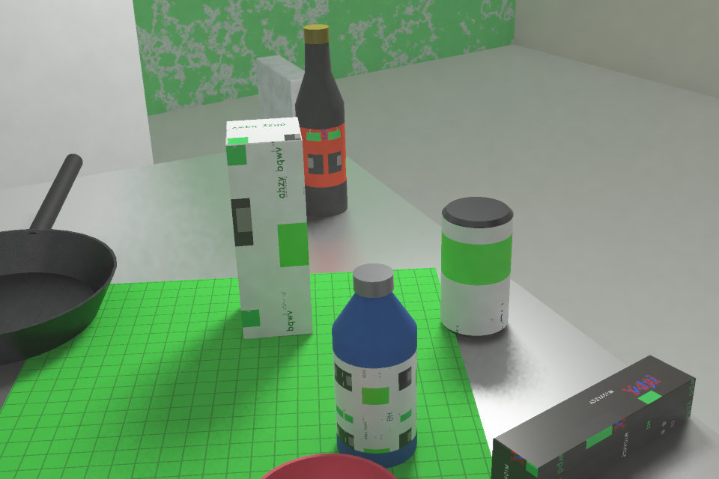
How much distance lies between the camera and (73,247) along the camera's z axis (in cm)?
100.8

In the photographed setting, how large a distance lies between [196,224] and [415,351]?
1.721 feet

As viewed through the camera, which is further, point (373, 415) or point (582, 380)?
point (582, 380)

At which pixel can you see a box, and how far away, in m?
(596, 424), 0.683 m

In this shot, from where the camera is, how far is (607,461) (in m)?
0.69

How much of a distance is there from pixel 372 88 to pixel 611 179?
1.48 metres

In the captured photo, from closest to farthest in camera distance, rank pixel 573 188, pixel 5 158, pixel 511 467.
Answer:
1. pixel 511 467
2. pixel 5 158
3. pixel 573 188

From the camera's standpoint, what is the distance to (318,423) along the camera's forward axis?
75.7cm

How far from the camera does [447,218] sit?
837 mm

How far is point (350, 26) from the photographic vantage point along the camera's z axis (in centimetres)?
442.9

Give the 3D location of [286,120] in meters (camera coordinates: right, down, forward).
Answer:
(-0.068, -0.111, 0.856)

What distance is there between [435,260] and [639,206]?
6.919ft

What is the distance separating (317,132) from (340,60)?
3447 millimetres

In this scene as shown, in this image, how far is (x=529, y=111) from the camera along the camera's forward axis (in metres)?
3.93

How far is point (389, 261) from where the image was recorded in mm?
1028

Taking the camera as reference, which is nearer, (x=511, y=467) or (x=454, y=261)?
(x=511, y=467)

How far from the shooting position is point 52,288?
98.0 centimetres

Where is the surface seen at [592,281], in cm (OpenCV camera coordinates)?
(64.0, 11.6, 250.8)
